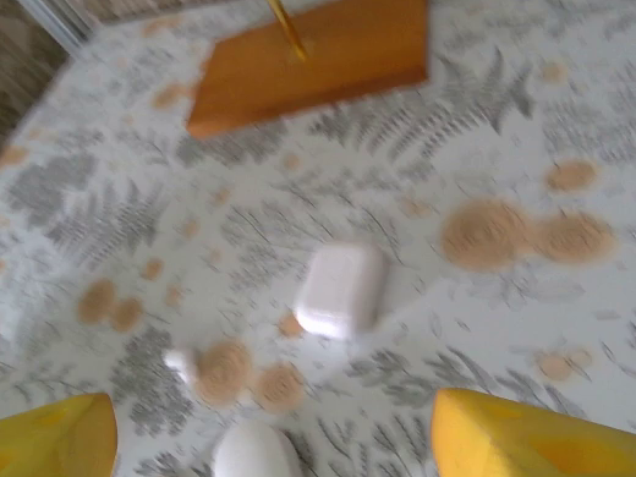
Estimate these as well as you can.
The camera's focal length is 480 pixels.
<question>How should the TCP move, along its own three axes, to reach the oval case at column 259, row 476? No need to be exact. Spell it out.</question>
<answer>left by four millimetres; down by one hundred twenty-six millimetres; forward by eighty-four millimetres</answer>
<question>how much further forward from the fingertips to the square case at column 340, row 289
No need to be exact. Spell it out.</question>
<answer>one hundred fifty-six millimetres</answer>
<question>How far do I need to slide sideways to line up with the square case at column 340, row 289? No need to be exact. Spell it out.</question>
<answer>right by forty millimetres</answer>
